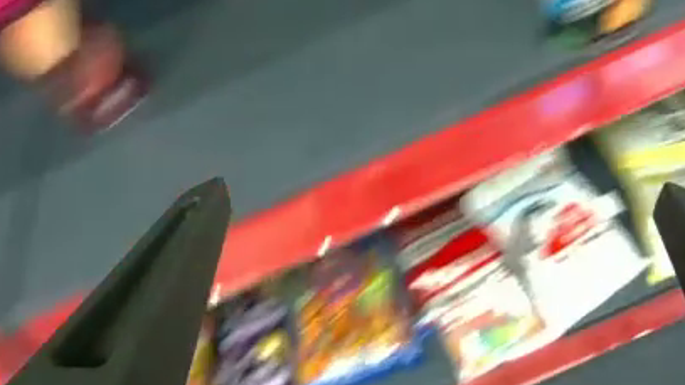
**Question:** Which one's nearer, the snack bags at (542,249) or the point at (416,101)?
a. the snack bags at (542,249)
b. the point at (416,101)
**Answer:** b

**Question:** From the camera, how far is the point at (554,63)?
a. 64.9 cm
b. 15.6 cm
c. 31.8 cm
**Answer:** c

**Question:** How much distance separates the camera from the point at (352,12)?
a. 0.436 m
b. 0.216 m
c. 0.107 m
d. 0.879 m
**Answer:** a

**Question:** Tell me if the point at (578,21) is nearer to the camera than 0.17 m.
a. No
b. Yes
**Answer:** a

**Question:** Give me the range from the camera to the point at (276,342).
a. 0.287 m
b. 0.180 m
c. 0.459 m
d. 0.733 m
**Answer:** d

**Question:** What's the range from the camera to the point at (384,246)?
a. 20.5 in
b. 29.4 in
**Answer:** b

